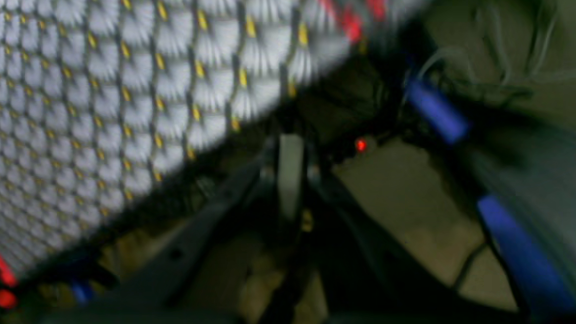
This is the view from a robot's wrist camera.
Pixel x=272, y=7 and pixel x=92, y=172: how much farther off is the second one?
about 0.078 metres
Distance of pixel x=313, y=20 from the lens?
about 0.121 metres
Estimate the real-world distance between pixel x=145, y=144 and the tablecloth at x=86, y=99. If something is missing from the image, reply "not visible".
about 0.053 metres
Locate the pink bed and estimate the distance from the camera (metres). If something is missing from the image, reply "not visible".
not visible
